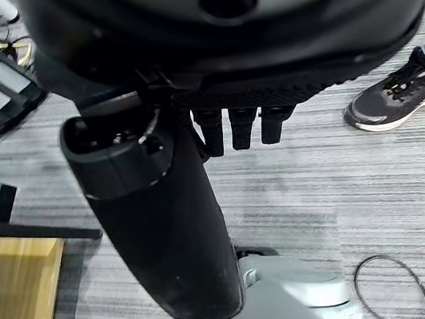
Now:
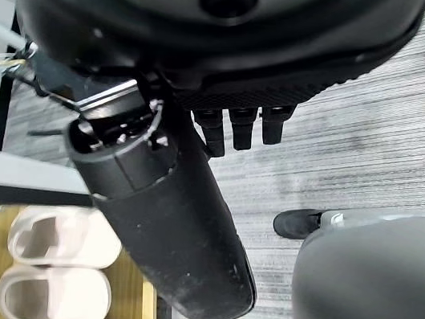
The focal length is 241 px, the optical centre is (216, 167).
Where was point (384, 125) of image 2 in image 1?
[305, 170]
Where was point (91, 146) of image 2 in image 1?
on the gripper
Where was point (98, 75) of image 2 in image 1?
on the gripper
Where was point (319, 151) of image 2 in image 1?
[247, 188]
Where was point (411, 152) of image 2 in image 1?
[326, 198]
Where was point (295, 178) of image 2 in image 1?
hidden
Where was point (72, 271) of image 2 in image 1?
out of view
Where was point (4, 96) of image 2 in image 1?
out of view
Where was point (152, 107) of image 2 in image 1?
moved
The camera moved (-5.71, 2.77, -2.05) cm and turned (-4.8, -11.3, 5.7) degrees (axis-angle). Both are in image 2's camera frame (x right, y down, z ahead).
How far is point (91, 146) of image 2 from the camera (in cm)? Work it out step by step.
Same point in image 1: it moves with the camera, so can't triangulate
Depth: about 6.6 cm
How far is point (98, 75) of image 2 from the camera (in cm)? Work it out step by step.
Same point in image 1: it moves with the camera, so can't triangulate
Depth: about 6.1 cm
